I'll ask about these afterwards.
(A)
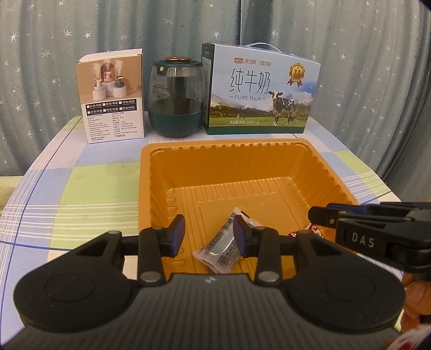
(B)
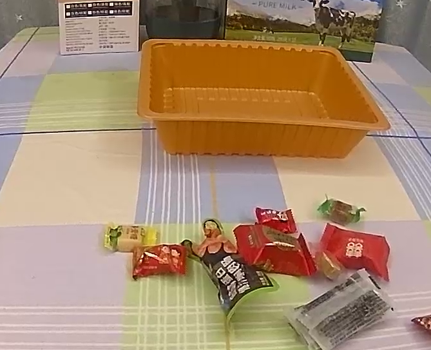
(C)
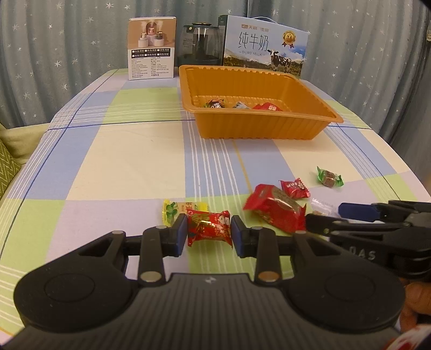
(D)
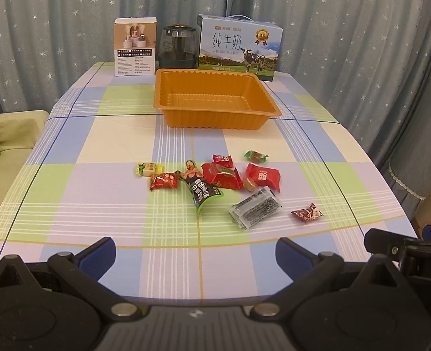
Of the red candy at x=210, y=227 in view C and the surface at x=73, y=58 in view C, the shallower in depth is the red candy at x=210, y=227 in view C.
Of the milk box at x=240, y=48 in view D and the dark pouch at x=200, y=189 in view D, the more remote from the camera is the milk box.
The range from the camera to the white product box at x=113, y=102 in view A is 0.350 meters.
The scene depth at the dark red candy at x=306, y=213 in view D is 0.369 meters.
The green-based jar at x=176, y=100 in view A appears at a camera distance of 0.377 meters.
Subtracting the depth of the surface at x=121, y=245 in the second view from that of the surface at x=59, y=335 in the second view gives -0.073 meters.
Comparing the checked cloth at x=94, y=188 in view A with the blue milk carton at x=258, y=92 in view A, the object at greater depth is the blue milk carton.
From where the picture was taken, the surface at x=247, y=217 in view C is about 0.204 meters away.
